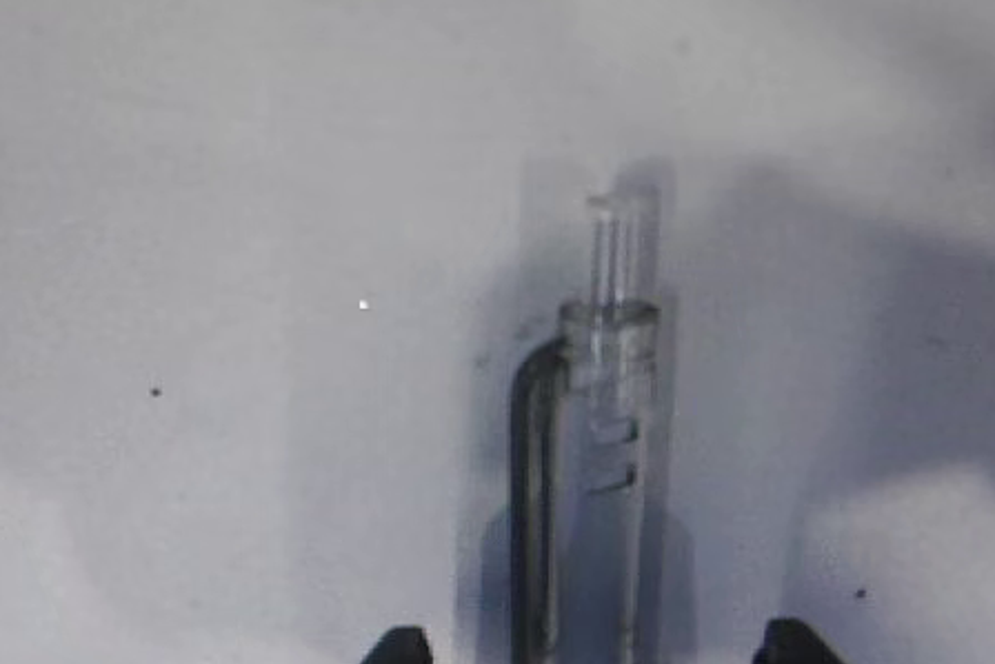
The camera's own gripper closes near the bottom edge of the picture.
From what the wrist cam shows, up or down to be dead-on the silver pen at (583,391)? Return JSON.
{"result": "up"}
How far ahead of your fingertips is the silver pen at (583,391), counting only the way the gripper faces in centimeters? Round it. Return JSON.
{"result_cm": 1}
